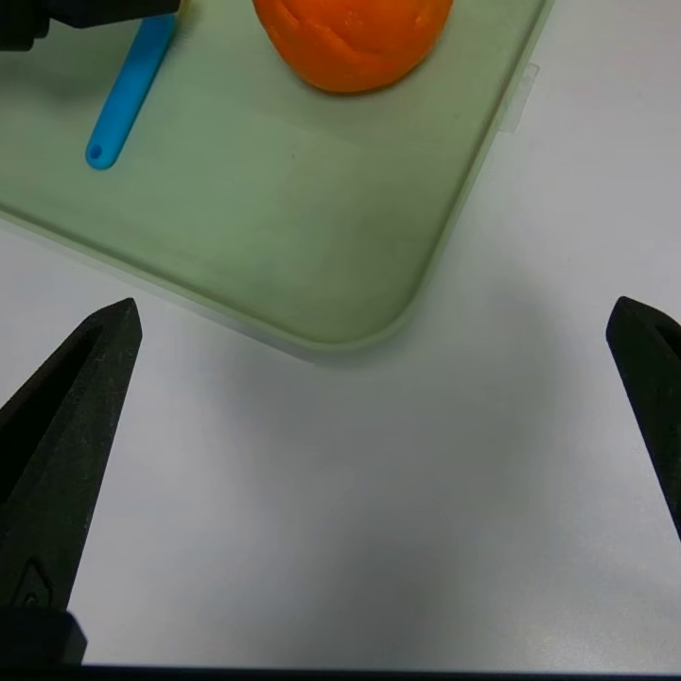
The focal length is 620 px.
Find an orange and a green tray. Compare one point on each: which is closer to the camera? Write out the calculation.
Orange: pixel (354, 43), depth ≈ 20.4 cm
Green tray: pixel (278, 197), depth ≈ 24.9 cm
Compare the depths: 20.4 < 24.9
Answer: orange
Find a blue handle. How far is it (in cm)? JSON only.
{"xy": [156, 29], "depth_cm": 26.9}
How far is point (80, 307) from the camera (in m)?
0.259
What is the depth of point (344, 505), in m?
0.218
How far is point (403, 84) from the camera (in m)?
0.247
